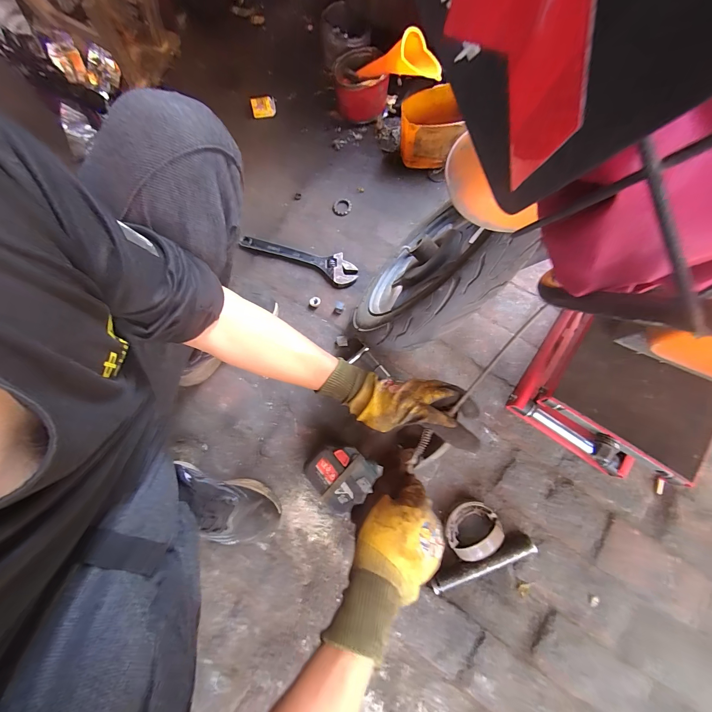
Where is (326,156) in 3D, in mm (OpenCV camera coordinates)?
(-75, -506, 807)

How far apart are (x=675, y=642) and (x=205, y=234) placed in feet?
3.214

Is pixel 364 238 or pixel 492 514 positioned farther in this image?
pixel 364 238

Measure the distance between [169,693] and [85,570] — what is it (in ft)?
0.423

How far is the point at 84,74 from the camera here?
31.33 inches

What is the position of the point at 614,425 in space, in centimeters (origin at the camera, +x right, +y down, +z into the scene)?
(39.3, 10.6, 48.5)

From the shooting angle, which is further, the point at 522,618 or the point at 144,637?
the point at 522,618

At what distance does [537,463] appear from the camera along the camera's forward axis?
2.043 ft

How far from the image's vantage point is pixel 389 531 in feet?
0.978

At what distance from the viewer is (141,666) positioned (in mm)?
249

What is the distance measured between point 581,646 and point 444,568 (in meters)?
0.264

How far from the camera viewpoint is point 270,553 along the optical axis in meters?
0.593

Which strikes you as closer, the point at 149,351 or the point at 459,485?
the point at 149,351

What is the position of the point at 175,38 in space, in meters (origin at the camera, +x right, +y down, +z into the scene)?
(-0.488, -0.859, 0.862)

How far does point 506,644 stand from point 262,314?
2.284 feet

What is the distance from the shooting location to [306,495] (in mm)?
618

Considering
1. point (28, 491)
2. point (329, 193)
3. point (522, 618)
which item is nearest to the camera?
point (28, 491)

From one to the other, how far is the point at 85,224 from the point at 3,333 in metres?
0.089

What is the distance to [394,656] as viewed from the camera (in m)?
0.562

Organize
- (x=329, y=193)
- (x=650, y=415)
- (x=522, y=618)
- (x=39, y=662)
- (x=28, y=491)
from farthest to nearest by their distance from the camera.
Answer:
(x=329, y=193)
(x=522, y=618)
(x=650, y=415)
(x=39, y=662)
(x=28, y=491)

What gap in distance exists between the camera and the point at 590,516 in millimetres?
598

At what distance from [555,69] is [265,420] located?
2.085ft

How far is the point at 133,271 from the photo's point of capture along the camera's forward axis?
0.859 feet
